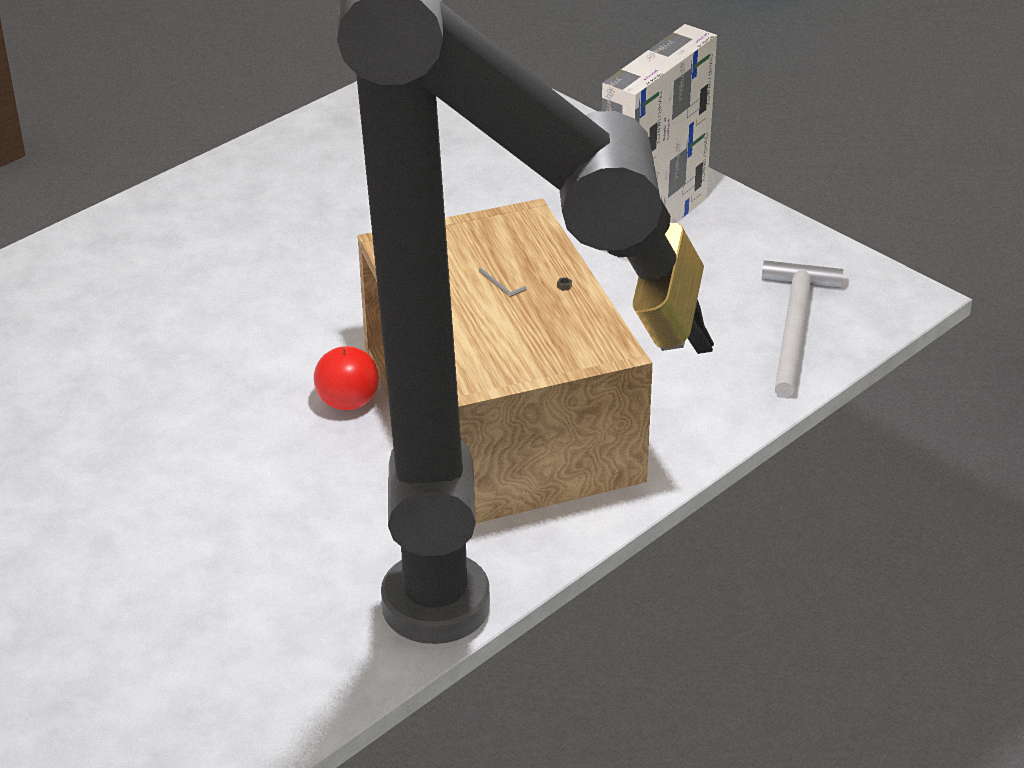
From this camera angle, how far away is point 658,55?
273.6 centimetres

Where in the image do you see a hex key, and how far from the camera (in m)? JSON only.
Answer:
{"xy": [501, 286], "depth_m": 2.455}

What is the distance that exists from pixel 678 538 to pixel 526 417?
1271 mm

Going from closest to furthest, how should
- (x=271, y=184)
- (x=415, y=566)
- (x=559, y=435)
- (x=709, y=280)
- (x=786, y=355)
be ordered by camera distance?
(x=415, y=566), (x=559, y=435), (x=786, y=355), (x=709, y=280), (x=271, y=184)

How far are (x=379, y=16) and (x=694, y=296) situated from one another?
0.456 meters

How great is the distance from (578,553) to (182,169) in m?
1.024

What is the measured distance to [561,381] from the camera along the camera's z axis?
2.314 metres

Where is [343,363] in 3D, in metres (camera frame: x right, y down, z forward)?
(-0.213, -0.026, 2.523)

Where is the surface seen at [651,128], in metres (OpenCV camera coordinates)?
(0.190, -0.348, 2.727)

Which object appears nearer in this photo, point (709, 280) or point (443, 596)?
point (443, 596)

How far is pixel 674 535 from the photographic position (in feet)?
11.641

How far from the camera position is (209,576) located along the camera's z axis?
233.0 centimetres

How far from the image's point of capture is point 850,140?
458.5 cm

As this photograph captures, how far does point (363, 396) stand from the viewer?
2.534 metres

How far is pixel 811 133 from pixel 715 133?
0.221 meters

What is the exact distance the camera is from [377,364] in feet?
8.581

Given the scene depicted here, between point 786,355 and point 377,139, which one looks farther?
point 786,355

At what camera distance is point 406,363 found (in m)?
2.025
